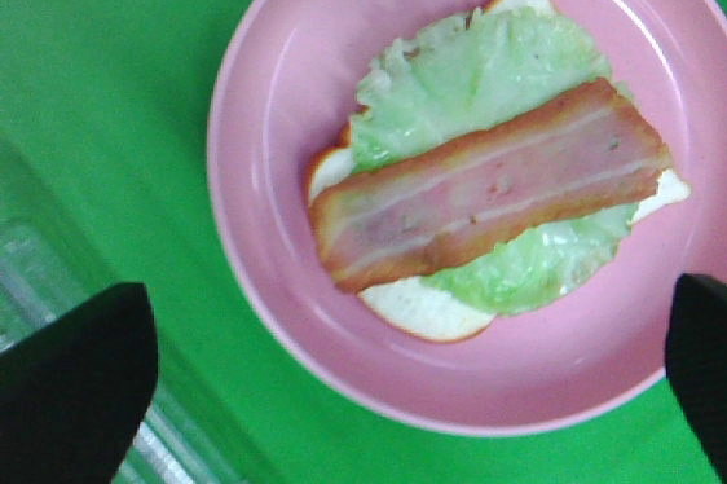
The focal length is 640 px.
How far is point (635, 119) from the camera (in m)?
0.239
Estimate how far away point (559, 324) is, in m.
0.264
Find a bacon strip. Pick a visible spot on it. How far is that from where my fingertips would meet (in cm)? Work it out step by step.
Where the fingertips would meet: pixel (411, 323), depth ≈ 12.1 cm
Bacon strip: pixel (582, 154), depth ≈ 23.8 cm
Ahead = object depth - fingertip depth = 23.8 - 12.1 = 11.7 cm
Right of the fingertips ≈ 6.4 cm
Down from the fingertips ≈ -3.2 cm
Straight-line distance = sqrt(ahead^2 + right^2 + down^2) = sqrt(11.7^2 + 6.4^2 + (-3.2)^2) = 13.7 cm
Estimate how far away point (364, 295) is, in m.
0.242
